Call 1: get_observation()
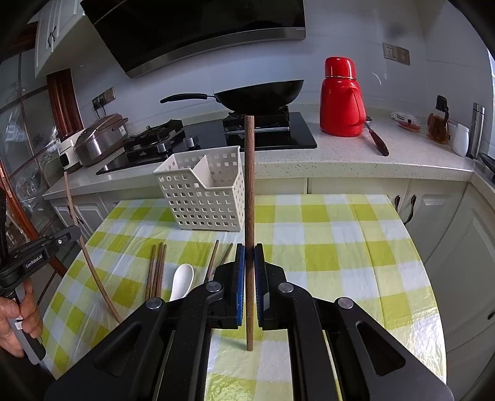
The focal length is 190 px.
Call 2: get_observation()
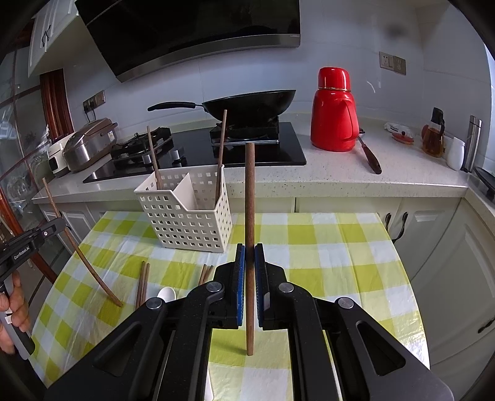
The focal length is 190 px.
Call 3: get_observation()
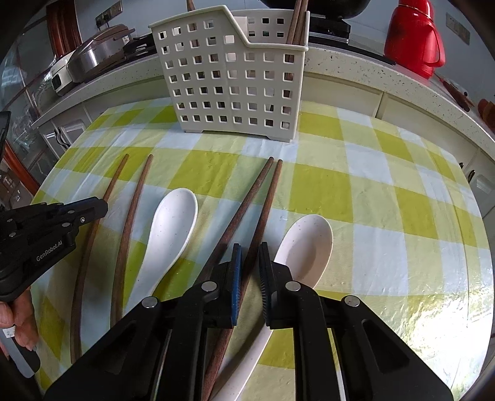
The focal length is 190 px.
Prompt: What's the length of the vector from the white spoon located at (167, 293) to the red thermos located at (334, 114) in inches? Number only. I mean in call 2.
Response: 21.4

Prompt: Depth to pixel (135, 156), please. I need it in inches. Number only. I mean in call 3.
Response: 8.2

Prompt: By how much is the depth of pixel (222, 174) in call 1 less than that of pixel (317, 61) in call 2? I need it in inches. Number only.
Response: 10.5

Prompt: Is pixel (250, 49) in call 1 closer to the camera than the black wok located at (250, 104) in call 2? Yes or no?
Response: no

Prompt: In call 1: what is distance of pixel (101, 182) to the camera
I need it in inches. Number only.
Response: 19.8

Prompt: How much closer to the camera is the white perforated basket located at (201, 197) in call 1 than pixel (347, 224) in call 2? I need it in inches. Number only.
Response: 2.1

